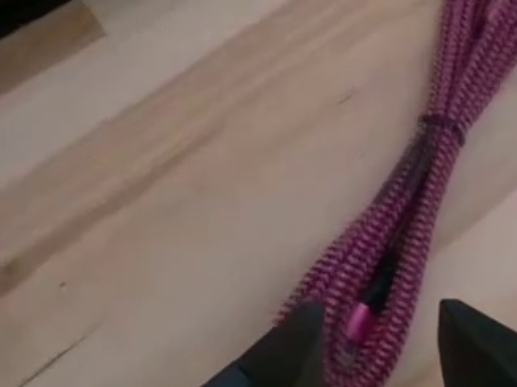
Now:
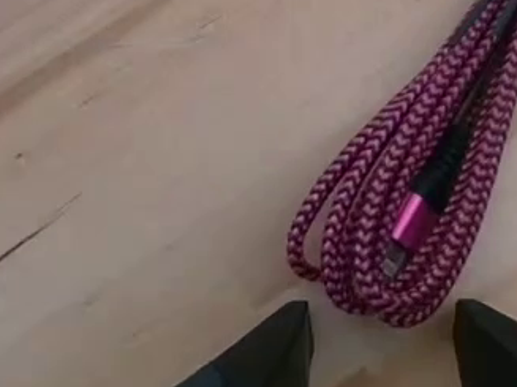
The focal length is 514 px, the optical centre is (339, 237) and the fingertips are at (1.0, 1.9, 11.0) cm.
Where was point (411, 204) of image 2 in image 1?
[358, 311]
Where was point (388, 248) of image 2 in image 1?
[343, 345]
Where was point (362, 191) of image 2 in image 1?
[324, 301]
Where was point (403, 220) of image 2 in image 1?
[352, 323]
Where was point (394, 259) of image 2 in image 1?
[349, 352]
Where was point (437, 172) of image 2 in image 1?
[378, 286]
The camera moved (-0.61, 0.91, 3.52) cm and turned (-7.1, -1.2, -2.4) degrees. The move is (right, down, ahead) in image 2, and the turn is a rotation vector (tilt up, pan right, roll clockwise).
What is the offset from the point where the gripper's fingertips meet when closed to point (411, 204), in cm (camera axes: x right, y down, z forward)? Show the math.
Match in image 1: (358, 311)
Lens distortion: small
Corrected for the turn = (358, 311) rotated by (7.1, 1.2, 2.4) degrees = (367, 248)
Disparity in x = 367 - 411 = -44 px
Pixels from centre = 367 - 339 = 28 px
Depth = (focal length * move right - pixels from centre * move ahead) / disparity = (514 * (-0.61) - 28 * 3.52) / (-44) = (-313.54 - 98.56) / (-44) = -412.1 / (-44) = 9.4 cm
Right of the camera = (x - centre x) * depth / focal length = (411 - 339) * 9.4 / 514 = 1.3 cm
Down from the camera = (y - centre y) * depth / focal length = (204 - 237) * 9.4 / 514 = -0.6 cm
From the fingertips = (right, down, depth) - fingertips = (1.3, -0.6, 9.4) - (1.0, 1.9, 11.0) = (0.3, -2.5, -1.6) cm
Between the fingers? no
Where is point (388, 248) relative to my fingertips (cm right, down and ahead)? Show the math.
Match in image 1: (343, 345)
Lens distortion: small
Corrected for the turn = (343, 345) rotated by (7.1, 1.2, 2.4) degrees = (350, 280)
Disparity in x = 350 - 388 = -38 px
Pixels from centre = 350 - 339 = 11 px
Depth = (focal length * move right - pixels from centre * move ahead) / disparity = (514 * (-0.61) - 11 * 3.52) / (-38) = (-313.54 - 38.72) / (-38) = -352.26 / (-38) = 9.3 cm
Right of the camera = (x - centre x) * depth / focal length = (388 - 339) * 9.3 / 514 = 0.9 cm
Down from the camera = (y - centre y) * depth / focal length = (248 - 237) * 9.3 / 514 = 0.2 cm
From the fingertips = (right, down, depth) - fingertips = (0.9, 0.2, 9.3) - (1.0, 1.9, 11.0) = (-0.1, -1.7, -1.7) cm
Between the fingers? no
